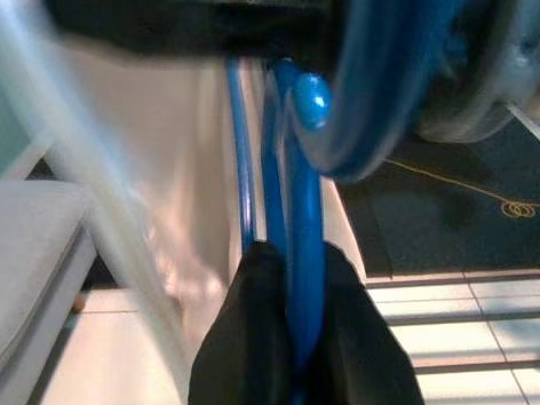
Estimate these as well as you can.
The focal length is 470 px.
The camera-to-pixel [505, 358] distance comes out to 103.7 cm.
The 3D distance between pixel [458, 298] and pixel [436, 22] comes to 121.2 cm.
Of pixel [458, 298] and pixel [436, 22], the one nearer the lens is pixel [436, 22].
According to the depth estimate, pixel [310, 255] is 6.8 cm from the camera.
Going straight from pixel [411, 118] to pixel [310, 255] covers 3.6 cm.
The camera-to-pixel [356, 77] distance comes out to 8.3 cm.
